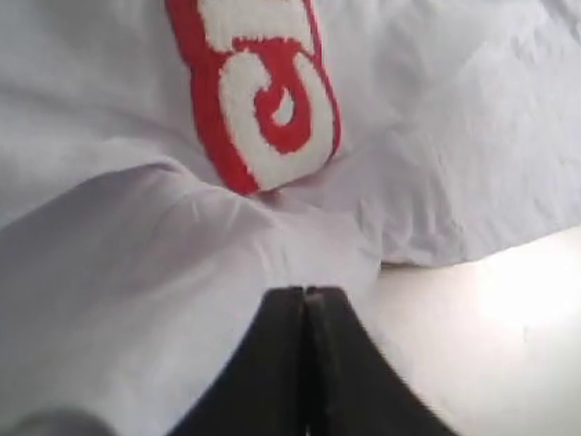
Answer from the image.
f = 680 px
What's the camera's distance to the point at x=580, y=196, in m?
about 0.503m
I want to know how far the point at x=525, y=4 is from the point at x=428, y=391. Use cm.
about 32.7cm
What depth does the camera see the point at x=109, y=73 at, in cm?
about 23.8cm
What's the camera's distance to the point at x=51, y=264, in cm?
about 22.9cm
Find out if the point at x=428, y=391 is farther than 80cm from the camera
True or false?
false
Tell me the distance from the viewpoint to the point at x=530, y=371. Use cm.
about 40.8cm
